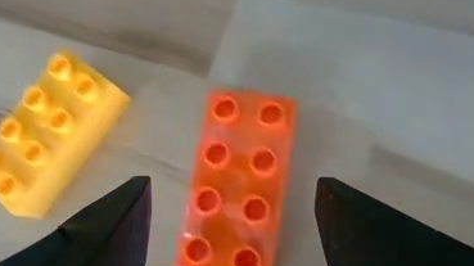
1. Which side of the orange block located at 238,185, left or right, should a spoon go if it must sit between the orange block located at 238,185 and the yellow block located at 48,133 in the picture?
Left.
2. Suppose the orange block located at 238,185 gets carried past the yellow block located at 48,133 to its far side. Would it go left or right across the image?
Left.
